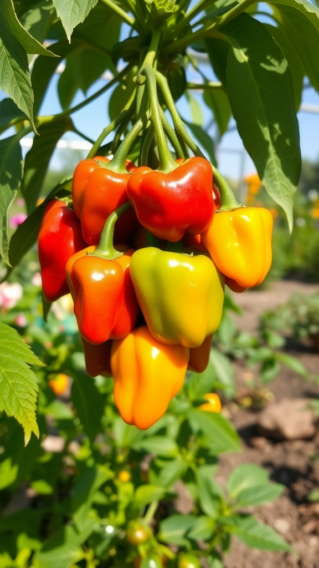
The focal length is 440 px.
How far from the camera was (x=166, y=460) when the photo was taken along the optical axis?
4.23 ft

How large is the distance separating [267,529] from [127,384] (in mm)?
824

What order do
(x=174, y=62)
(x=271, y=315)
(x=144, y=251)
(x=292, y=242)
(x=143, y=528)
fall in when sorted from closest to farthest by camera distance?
(x=144, y=251)
(x=174, y=62)
(x=143, y=528)
(x=271, y=315)
(x=292, y=242)

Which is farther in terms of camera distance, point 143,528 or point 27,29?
point 143,528

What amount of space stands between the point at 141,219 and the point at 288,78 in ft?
0.98

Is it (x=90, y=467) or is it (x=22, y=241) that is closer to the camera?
(x=22, y=241)

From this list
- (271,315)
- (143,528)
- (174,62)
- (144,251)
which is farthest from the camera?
(271,315)

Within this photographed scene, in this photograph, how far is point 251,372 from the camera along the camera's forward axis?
3.04 metres

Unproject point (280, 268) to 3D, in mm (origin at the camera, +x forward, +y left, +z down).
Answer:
(6680, -1824, -238)

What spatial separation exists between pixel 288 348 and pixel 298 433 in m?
1.37

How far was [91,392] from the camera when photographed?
3.00 feet

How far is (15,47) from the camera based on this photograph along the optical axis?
1.39ft

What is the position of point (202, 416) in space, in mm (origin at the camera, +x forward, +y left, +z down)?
(1133, -110, 338)

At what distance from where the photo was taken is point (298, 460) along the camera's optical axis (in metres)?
2.08

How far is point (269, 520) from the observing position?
5.69 feet

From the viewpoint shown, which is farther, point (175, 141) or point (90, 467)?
point (90, 467)

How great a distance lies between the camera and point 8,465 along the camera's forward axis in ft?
2.90

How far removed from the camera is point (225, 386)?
1.42m

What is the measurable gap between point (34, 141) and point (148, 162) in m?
0.24

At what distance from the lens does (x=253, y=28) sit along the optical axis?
22.3 inches

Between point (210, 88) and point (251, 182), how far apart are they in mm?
6933

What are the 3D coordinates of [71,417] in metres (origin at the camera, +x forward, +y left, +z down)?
(1.26, 0.25, 0.38)

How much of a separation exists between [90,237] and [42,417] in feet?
2.01
